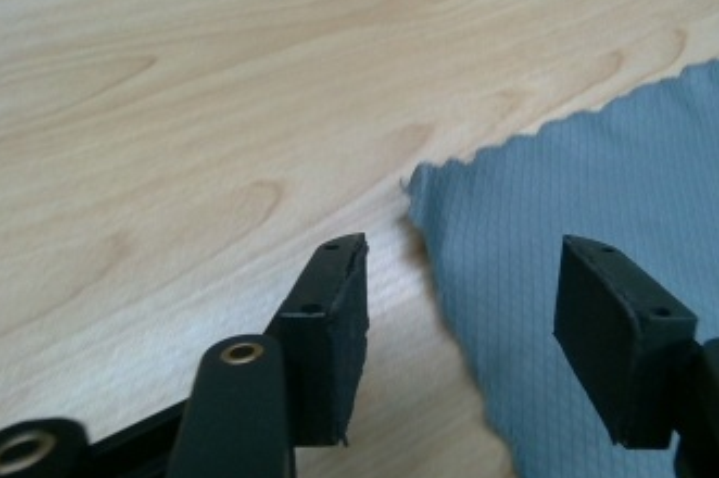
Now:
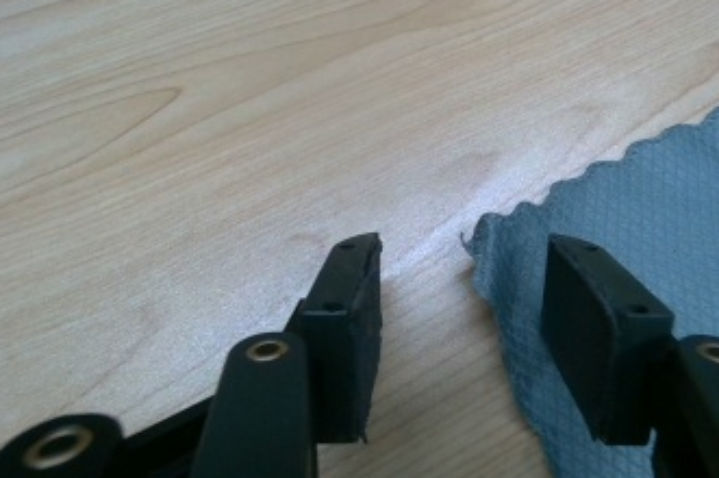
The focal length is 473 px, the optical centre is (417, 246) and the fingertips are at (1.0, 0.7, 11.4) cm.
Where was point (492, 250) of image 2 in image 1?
[424, 191]
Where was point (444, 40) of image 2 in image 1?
[392, 34]
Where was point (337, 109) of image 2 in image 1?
[297, 83]
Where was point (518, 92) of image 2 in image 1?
[453, 79]
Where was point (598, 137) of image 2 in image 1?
[517, 118]
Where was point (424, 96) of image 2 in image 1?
[374, 77]
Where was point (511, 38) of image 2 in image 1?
[449, 36]
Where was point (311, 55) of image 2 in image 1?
[276, 38]
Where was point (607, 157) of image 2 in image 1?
[523, 131]
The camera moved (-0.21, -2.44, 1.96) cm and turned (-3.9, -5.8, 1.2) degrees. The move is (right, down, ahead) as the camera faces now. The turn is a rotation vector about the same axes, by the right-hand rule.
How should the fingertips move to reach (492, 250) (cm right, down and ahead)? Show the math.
Same point in image 1: (424, 191)
Lens distortion: small
With the camera's turn undone = (424, 191) rotated by (3.9, 5.8, -1.2) degrees = (471, 157)
Disparity in y = 157 - 250 = -93 px
Pixels from centre = 157 - 246 = -89 px
Depth = (focal length * move down - pixels from centre * move ahead) / disparity = (473 * (-2.44) - (-89) * 1.96) / (-93) = (-1154.12 - (-174.44)) / (-93) = -979.68 / (-93) = 10.5 cm
Right of the camera = (x - centre x) * depth / focal length = (492 - 417) * 10.5 / 473 = 1.7 cm
Down from the camera = (y - centre y) * depth / focal length = (250 - 246) * 10.5 / 473 = 0.1 cm
From the fingertips = (right, down, depth) - fingertips = (1.7, 0.1, 10.5) - (1.0, 0.7, 11.4) = (0.7, -0.6, -0.9) cm
Between the fingers? yes
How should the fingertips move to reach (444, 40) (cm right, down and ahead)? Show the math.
Same point in image 1: (392, 34)
Lens distortion: small
With the camera's turn undone = (392, 34) rotated by (3.9, 5.8, -1.2) degrees = (435, -6)
Disparity in y = -6 - 40 = -46 px
Pixels from centre = -6 - 246 = -252 px
Depth = (focal length * move down - pixels from centre * move ahead) / disparity = (473 * (-2.44) - (-252) * 1.96) / (-46) = (-1154.12 - (-493.92)) / (-46) = -660.2 / (-46) = 14.4 cm
Right of the camera = (x - centre x) * depth / focal length = (444 - 417) * 14.4 / 473 = 0.8 cm
Down from the camera = (y - centre y) * depth / focal length = (40 - 246) * 14.4 / 473 = -6.3 cm
From the fingertips = (right, down, depth) - fingertips = (0.8, -6.3, 14.4) - (1.0, 0.7, 11.4) = (-0.2, -7.0, 3.0) cm
Between the fingers? no
